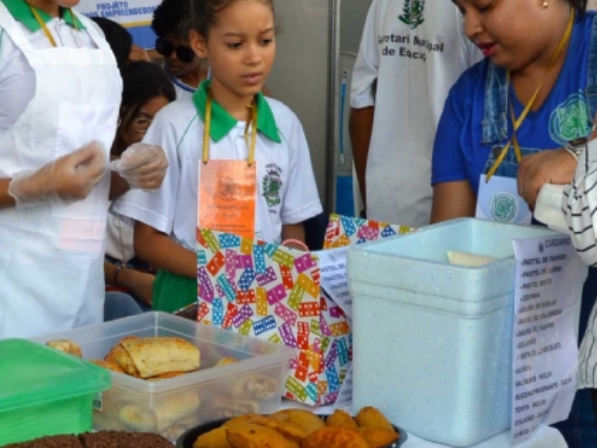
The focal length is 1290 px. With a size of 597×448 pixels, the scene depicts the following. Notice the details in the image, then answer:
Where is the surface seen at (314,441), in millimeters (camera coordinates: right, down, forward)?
(24, 333, 1984)

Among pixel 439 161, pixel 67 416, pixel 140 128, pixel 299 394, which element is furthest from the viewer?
pixel 140 128

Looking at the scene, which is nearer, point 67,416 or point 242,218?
point 67,416

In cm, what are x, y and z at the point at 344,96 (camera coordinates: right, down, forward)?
(21, -58, 592)

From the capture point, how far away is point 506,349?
83.9 inches

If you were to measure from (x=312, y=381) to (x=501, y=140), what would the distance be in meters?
0.69

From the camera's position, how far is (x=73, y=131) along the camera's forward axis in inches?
107

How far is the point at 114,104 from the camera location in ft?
9.21

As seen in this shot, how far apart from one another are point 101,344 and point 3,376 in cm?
41

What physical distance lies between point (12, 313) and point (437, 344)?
1.04 metres

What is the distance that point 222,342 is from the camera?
90.3 inches

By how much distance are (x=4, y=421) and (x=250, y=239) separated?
659 mm

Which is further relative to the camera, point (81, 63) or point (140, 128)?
point (140, 128)

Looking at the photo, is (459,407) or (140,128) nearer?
(459,407)

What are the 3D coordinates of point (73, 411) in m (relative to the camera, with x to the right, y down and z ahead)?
(-0.35, 0.29, 1.96)

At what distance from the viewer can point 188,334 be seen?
2371 mm

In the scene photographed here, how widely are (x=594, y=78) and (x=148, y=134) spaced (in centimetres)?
103

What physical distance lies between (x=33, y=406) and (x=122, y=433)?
14 centimetres

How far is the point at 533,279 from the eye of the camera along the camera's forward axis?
2109 millimetres

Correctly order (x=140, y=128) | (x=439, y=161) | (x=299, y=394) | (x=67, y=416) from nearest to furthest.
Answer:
1. (x=67, y=416)
2. (x=299, y=394)
3. (x=439, y=161)
4. (x=140, y=128)

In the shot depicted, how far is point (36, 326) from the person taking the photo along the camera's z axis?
2.76m

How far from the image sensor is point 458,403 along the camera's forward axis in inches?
83.1

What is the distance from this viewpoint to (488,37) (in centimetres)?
261
